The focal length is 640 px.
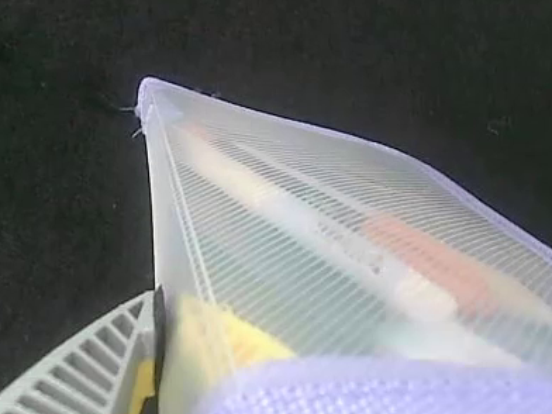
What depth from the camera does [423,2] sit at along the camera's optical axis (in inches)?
11.66

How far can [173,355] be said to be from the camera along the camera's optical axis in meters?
0.12

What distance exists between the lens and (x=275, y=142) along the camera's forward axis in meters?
0.26

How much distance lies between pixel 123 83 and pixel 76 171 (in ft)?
0.14

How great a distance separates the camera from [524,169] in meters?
0.30

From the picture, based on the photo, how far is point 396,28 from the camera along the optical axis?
29.3 centimetres

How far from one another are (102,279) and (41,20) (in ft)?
0.35

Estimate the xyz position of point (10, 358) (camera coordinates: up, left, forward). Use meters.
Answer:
(-0.059, 0.103, 0.243)

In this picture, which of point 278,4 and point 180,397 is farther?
point 278,4

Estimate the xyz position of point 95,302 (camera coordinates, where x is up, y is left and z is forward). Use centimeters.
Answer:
(-3.8, 7.2, 25.2)

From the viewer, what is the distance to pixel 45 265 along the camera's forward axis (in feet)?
0.81

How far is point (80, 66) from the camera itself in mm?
258

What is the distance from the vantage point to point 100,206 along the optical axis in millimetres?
255

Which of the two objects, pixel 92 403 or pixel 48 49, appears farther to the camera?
pixel 48 49

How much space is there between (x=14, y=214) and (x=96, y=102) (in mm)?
56

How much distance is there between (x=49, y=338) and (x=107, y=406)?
162 millimetres

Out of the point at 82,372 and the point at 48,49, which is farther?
the point at 48,49

